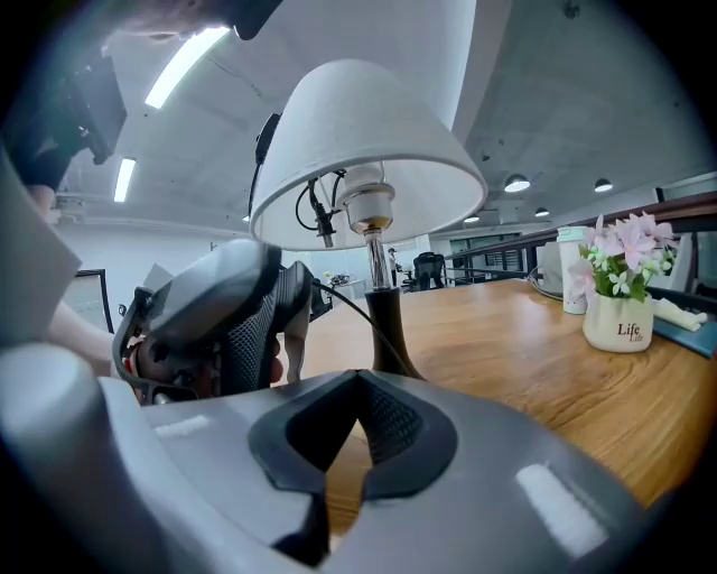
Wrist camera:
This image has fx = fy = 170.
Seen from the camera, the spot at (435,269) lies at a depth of 272.7 centimetres.
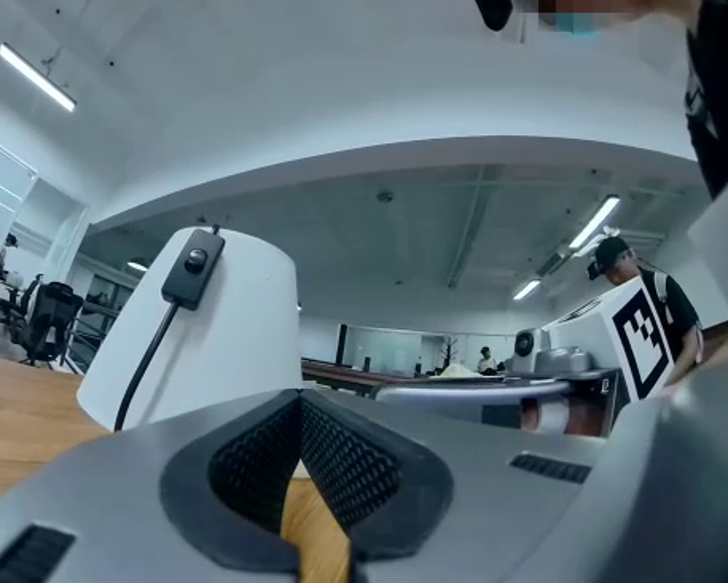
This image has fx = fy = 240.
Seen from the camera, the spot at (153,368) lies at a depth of 10.9 centimetres.
